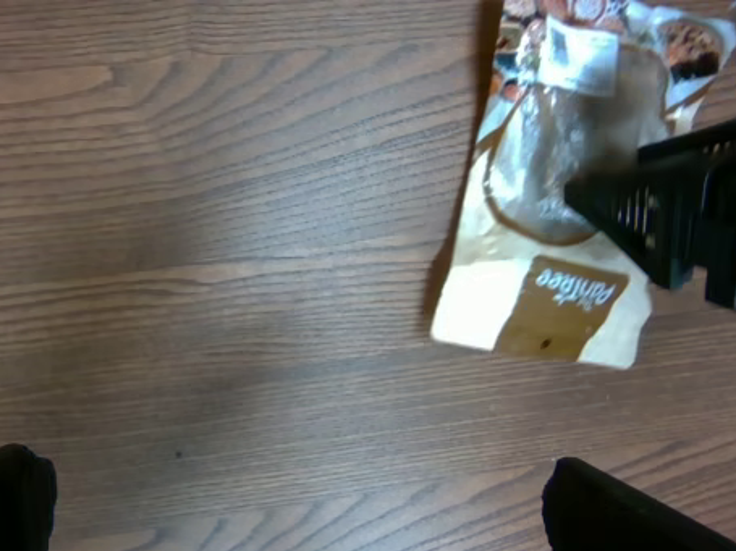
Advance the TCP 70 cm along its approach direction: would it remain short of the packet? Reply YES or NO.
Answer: NO
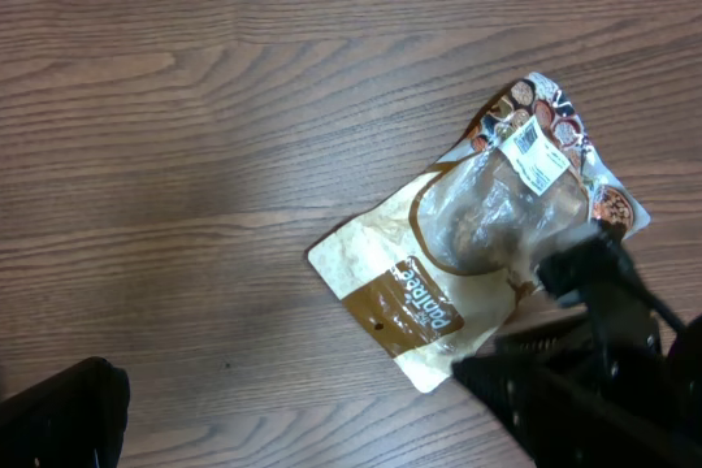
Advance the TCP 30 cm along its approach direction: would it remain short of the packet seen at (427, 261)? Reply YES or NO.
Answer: NO
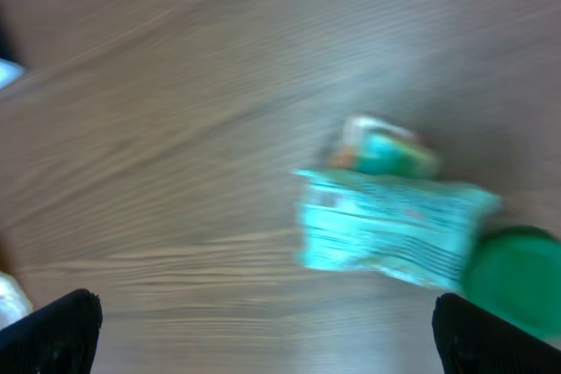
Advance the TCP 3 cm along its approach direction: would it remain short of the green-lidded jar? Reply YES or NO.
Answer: YES
